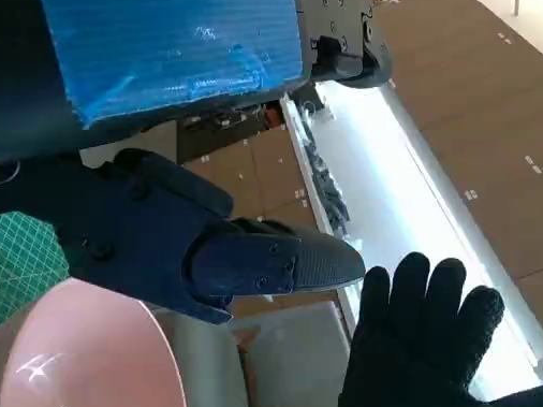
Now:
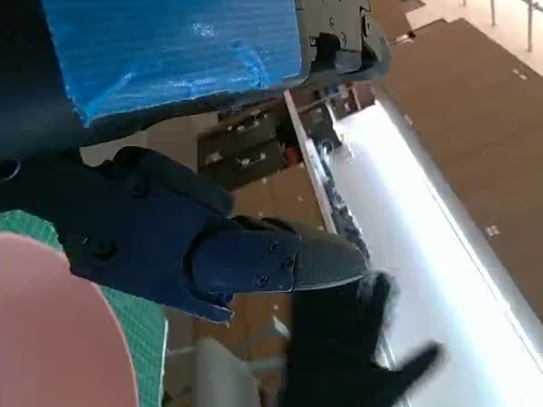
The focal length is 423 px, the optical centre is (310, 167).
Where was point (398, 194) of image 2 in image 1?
[379, 158]
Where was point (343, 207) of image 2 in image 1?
[325, 170]
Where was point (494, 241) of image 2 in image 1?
[472, 205]
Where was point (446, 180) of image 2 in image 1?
[428, 145]
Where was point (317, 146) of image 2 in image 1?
[298, 108]
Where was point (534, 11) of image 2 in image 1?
out of view
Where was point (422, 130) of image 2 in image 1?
[405, 93]
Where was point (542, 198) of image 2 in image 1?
[520, 163]
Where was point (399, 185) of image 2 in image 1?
[381, 149]
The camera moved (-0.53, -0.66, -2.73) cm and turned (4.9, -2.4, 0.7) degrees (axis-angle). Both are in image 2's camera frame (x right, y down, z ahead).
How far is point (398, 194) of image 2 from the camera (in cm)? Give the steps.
Match in image 1: (379, 158)
Lens distortion: small
Without the rotation = (379, 158) rotated by (-4.9, 2.4, -0.7) degrees = (398, 193)
Shift in y = 193 - 194 = -1 px, too small to triangulate
Estimated depth ~ 278.2 cm
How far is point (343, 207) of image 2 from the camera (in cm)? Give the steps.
Match in image 1: (325, 170)
Lens distortion: small
Without the rotation = (325, 170) rotated by (-4.9, 2.4, -0.7) degrees = (343, 206)
Shift in y = 206 - 207 = -1 px, too small to triangulate
Estimated depth ~ 281.1 cm
